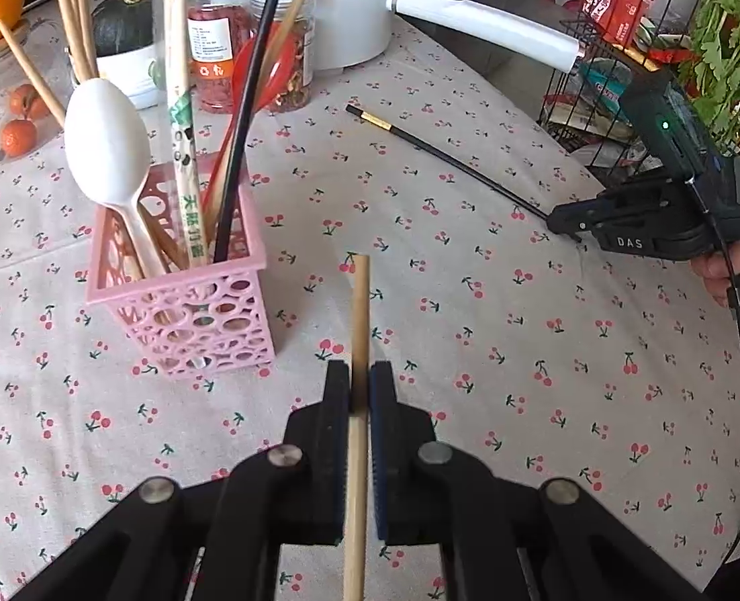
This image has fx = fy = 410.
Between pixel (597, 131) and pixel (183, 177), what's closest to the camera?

pixel (183, 177)

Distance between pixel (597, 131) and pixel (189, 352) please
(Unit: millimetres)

550 mm

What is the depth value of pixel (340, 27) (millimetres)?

343 mm

